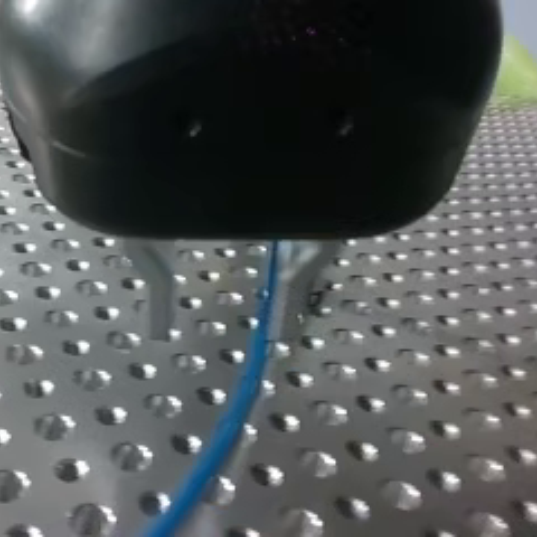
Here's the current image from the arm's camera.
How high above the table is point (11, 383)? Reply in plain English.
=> Measured up from the table, point (11, 383) is at 0.0 centimeters.
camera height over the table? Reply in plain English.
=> The lens's height over the table is 11.4 centimeters.
